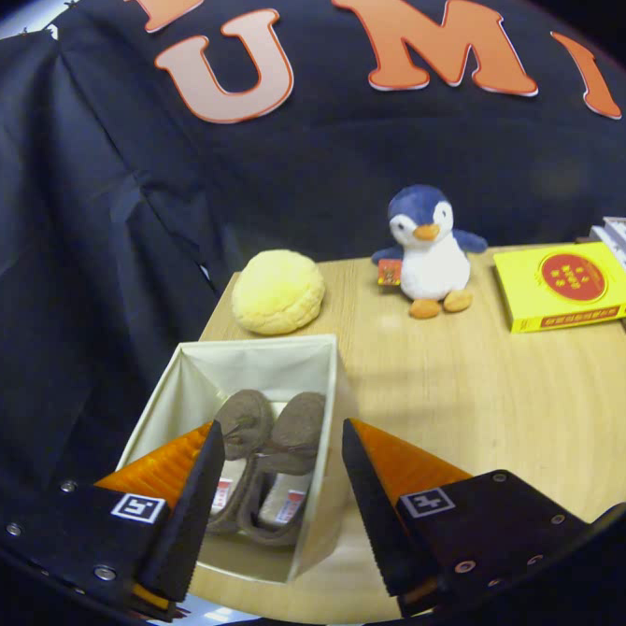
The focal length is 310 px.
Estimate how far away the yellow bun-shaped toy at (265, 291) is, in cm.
50.9
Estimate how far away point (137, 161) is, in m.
0.70
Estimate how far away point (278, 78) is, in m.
0.45
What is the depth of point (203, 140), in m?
0.64
